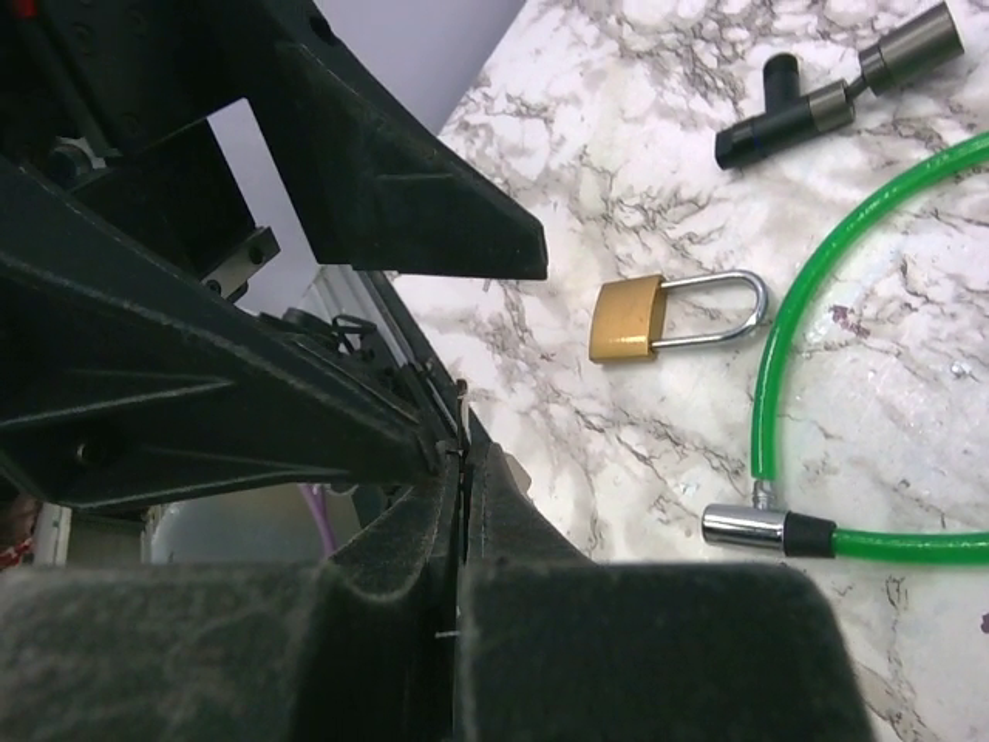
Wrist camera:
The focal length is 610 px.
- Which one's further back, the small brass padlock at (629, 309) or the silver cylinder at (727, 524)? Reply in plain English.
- Comparing how far the small brass padlock at (629, 309) and the silver cylinder at (727, 524) are from the camera, the farther is the small brass padlock.
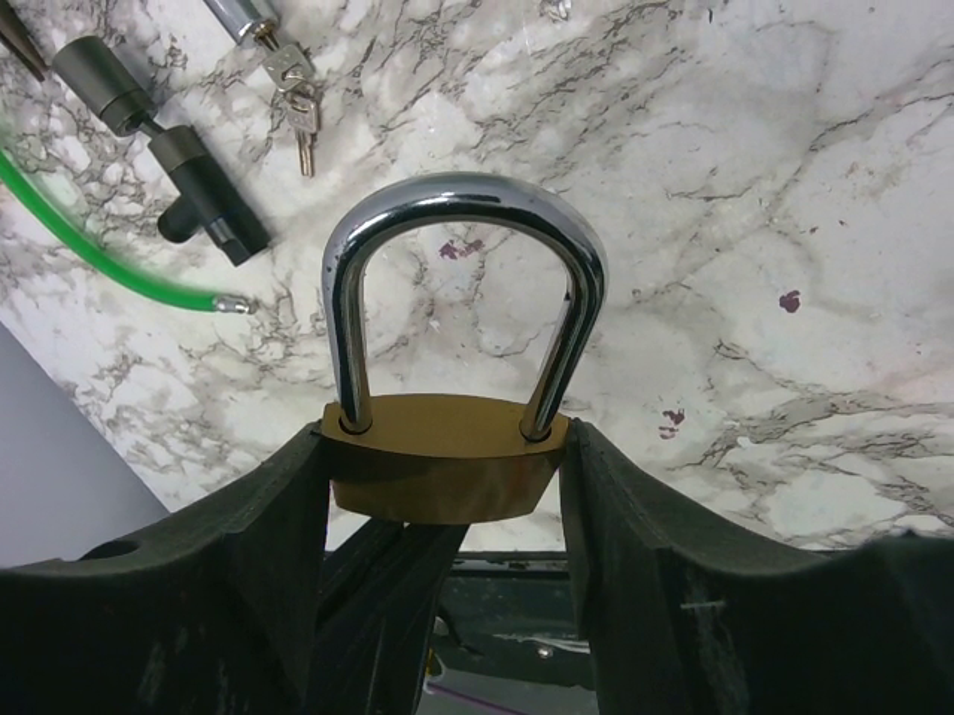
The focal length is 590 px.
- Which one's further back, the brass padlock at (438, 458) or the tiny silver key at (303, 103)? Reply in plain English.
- Comparing how far the brass padlock at (438, 458) and the tiny silver key at (303, 103) are from the camera, the farther is the tiny silver key.
